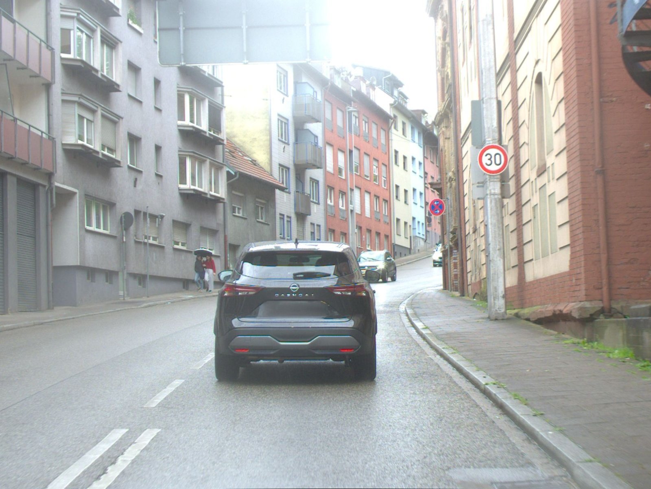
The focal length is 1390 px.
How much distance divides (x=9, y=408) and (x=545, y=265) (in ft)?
43.7

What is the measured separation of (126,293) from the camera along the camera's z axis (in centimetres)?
5053

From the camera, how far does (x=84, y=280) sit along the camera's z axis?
46.0 metres

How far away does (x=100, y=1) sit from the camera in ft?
155

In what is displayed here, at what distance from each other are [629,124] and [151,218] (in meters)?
36.3

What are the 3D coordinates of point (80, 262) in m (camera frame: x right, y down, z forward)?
(-8.06, 0.57, 45.95)

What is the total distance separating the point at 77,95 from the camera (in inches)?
1762

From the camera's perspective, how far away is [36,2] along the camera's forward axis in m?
42.9

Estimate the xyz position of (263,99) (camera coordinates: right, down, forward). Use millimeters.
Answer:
(-3351, -7849, 75912)

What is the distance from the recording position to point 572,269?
71.4 feet

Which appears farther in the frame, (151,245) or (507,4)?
(151,245)

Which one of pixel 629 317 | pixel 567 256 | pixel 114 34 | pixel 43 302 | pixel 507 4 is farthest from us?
pixel 114 34

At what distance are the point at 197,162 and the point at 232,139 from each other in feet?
16.9

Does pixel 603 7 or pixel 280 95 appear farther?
pixel 280 95

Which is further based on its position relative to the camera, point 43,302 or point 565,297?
point 43,302

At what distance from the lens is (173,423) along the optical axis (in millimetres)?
12741

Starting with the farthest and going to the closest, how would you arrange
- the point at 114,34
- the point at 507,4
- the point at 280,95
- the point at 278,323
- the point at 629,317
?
the point at 280,95
the point at 114,34
the point at 507,4
the point at 629,317
the point at 278,323

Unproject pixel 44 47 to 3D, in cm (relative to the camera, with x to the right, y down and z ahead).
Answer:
(-813, -565, 4032)

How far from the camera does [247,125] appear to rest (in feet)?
249

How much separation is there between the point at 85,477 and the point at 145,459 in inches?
37.8

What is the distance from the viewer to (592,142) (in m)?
19.7

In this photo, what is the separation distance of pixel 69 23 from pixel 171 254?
14316 millimetres

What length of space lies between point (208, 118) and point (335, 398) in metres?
47.0
